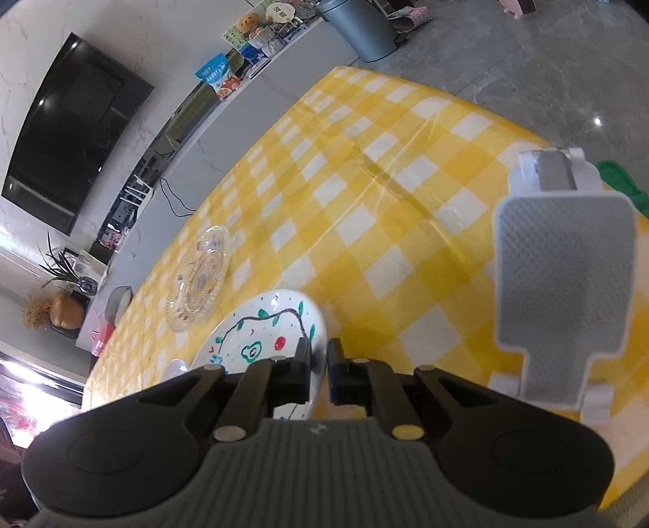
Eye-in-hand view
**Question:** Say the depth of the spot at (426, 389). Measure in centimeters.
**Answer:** 7.7 centimetres

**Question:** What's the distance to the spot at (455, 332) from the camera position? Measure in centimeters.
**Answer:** 15.4 centimetres

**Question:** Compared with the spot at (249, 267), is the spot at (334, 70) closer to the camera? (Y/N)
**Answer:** N

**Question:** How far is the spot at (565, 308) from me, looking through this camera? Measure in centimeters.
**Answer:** 9.0 centimetres

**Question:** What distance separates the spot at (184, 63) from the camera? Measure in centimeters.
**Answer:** 128.2 centimetres

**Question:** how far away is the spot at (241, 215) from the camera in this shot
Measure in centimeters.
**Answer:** 38.0 centimetres

